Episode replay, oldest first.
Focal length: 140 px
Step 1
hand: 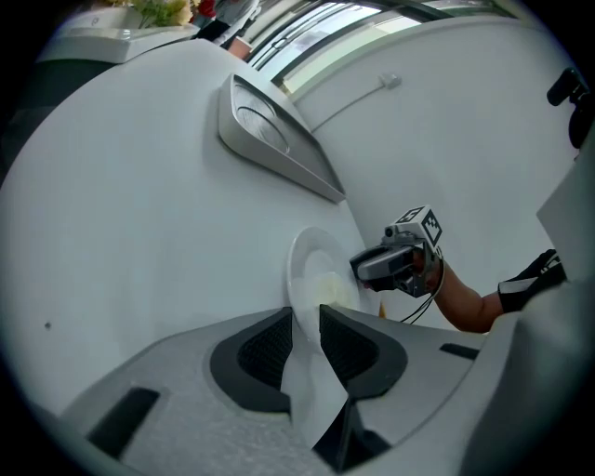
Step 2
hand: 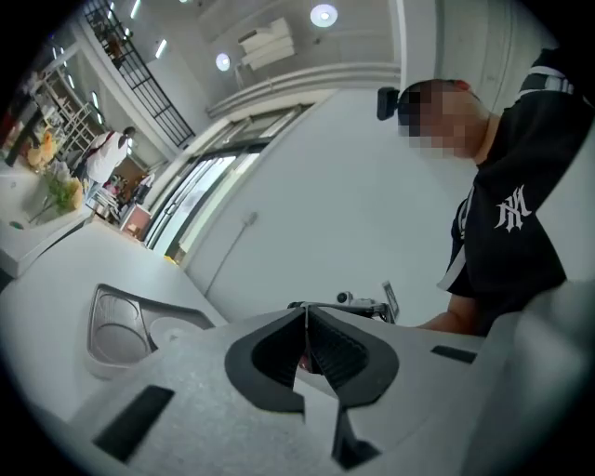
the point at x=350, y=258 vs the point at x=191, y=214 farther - The point at x=191, y=214
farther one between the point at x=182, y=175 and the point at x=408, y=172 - The point at x=182, y=175
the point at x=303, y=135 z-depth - 126.5 cm
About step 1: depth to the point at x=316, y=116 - 64.7 cm
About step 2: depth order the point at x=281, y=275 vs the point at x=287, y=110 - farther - The point at x=287, y=110
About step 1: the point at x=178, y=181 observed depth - 7.6 cm
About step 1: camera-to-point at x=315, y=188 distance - 24.0 cm
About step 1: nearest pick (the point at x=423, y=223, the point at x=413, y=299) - The point at x=423, y=223
